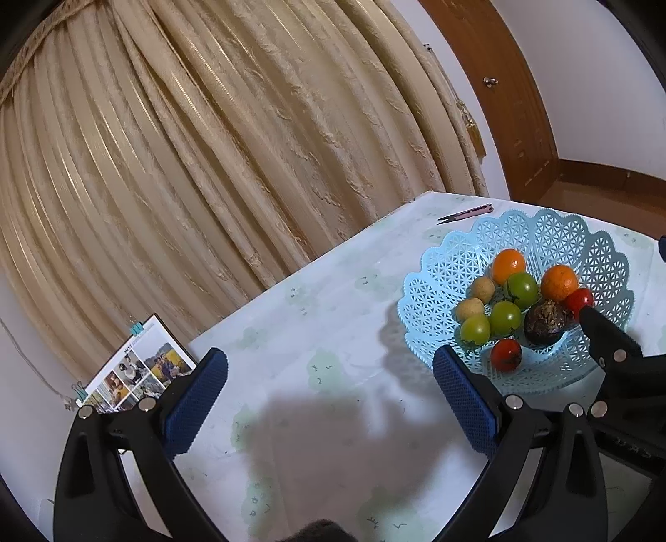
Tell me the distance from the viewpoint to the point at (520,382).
roughly 13.9 cm

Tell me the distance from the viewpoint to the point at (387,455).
roughly 15.8 cm

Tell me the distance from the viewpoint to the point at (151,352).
roughly 35.8 cm

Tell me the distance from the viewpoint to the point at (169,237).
roughly 74.2 cm

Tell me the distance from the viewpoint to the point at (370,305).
roughly 33.2 cm

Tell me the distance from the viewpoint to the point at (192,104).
roughly 54.8 cm

